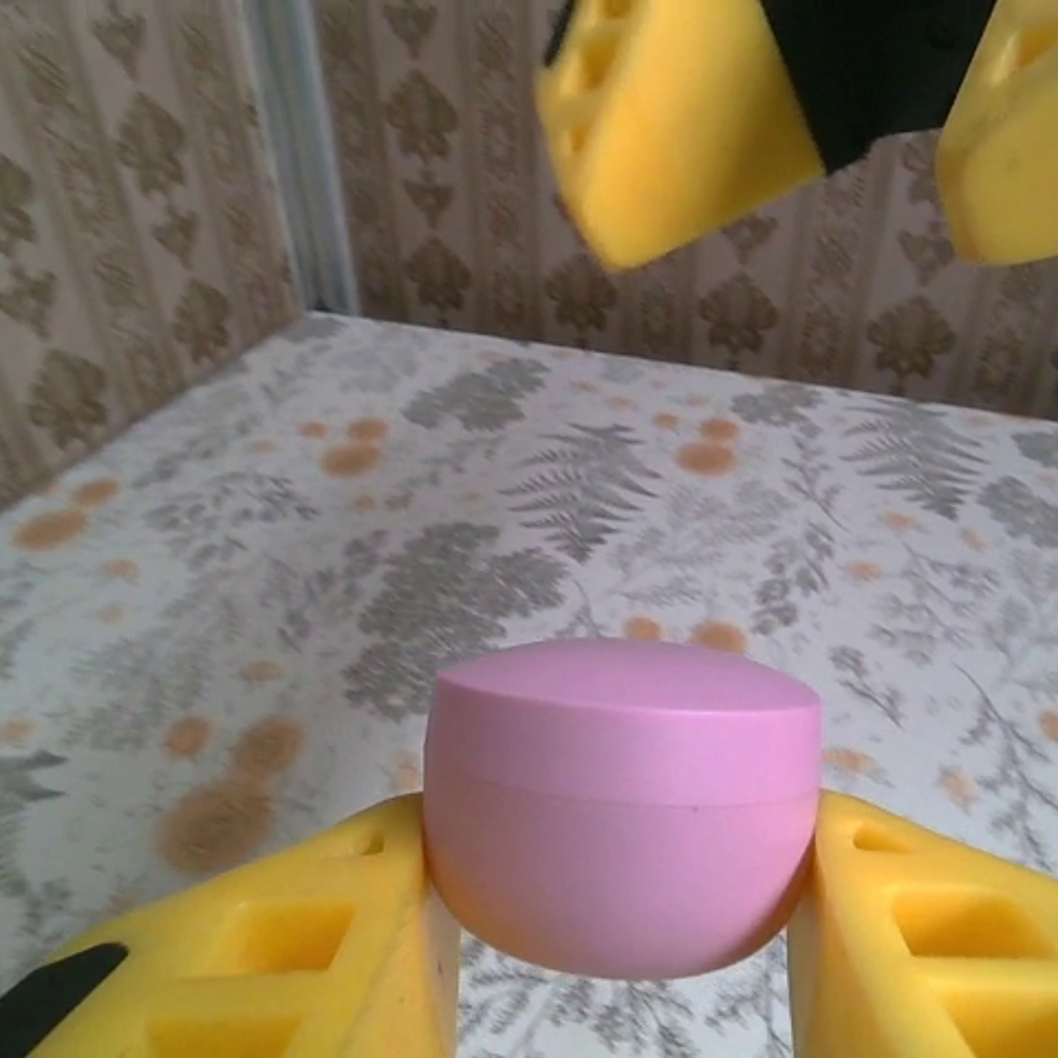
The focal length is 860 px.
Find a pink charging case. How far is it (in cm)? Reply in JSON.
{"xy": [622, 792], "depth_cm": 6.9}
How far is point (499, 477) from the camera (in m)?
0.56
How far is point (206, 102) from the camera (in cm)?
66.6
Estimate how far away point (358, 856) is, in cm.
7.6
